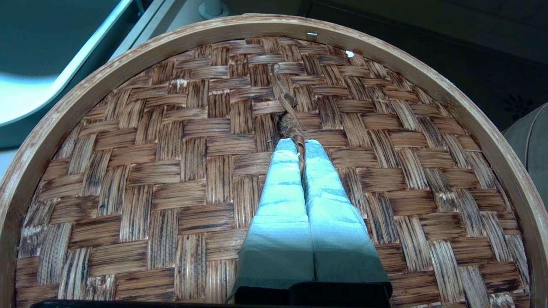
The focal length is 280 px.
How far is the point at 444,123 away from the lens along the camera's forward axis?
16.8 centimetres

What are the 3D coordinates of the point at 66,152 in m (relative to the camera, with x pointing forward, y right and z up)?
(0.148, -0.112, 0.003)

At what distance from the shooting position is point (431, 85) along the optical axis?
17.7cm

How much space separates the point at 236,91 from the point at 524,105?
57.7 cm

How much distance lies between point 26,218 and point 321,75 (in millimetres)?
179

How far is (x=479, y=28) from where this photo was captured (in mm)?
552

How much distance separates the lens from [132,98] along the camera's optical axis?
170 millimetres

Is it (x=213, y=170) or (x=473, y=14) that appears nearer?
(x=213, y=170)

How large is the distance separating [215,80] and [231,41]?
0.042 metres

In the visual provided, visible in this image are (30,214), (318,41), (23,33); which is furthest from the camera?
(23,33)

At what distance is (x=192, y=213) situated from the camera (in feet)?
0.437

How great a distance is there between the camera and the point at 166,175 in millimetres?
142

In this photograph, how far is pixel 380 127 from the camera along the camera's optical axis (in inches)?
6.44

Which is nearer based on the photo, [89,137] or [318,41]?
[89,137]

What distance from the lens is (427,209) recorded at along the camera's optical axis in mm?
137

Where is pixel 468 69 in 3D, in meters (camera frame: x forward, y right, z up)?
(0.534, 0.376, 0.171)

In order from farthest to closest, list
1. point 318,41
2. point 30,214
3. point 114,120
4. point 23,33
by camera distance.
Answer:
point 23,33, point 318,41, point 114,120, point 30,214

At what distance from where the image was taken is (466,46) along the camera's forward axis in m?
0.553

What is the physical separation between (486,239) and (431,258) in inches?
1.25

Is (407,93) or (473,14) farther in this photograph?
(473,14)

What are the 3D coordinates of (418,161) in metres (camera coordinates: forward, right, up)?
(0.152, 0.079, -0.002)

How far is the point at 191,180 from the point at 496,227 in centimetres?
15.4

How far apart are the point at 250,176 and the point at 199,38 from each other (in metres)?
0.113
